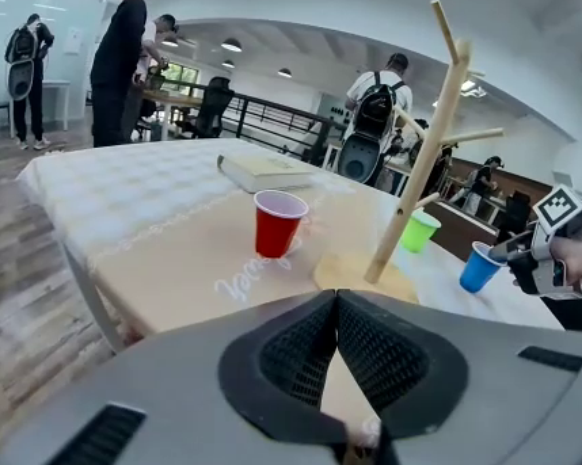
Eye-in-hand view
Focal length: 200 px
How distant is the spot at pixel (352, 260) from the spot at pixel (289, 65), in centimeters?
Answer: 513.0 cm
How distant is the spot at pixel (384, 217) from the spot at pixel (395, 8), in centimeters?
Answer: 302.2 cm
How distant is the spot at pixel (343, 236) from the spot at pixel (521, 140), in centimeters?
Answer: 493.3 cm
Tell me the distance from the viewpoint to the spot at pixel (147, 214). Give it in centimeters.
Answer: 30.7 cm
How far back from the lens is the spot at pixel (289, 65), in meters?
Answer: 3.761 m
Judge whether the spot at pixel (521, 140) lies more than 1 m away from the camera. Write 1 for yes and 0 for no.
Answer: 1
